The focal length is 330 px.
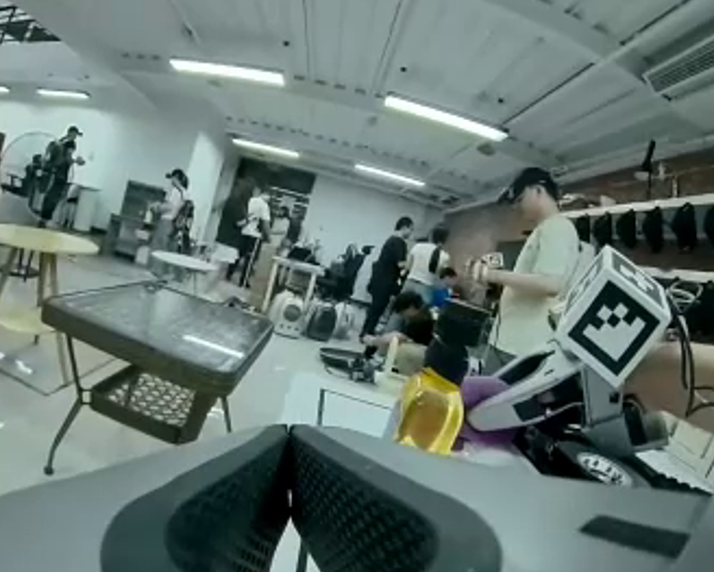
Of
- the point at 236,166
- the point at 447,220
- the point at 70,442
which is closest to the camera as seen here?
the point at 70,442

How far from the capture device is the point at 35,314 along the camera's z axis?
4.170ft

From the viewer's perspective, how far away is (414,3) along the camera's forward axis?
199.7 centimetres

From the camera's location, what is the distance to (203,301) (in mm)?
1282

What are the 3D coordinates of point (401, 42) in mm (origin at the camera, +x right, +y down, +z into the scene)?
(481, -2127, 2527)

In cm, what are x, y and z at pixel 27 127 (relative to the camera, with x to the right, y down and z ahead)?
(-523.4, -260.6, 331.1)

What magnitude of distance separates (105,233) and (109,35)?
2881 mm

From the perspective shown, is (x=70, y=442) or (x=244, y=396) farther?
(x=244, y=396)

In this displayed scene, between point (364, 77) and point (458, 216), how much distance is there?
114.23 inches

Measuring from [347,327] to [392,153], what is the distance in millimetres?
2733

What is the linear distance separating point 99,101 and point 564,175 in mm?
6666

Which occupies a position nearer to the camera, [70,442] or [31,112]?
[70,442]

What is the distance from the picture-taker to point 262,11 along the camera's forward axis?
2.278 metres

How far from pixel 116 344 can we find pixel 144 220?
4.372 metres

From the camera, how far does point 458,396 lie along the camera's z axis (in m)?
0.229

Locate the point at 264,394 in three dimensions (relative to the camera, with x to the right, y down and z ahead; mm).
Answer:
(-580, 718, 2034)

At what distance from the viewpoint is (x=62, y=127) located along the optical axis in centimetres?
351.3

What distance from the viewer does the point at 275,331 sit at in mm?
3410

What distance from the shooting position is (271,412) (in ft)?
6.097

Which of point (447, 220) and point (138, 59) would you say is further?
point (447, 220)

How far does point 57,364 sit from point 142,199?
3542 millimetres

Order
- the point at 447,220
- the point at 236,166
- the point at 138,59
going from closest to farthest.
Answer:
the point at 138,59 < the point at 236,166 < the point at 447,220

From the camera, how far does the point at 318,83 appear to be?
11.588ft
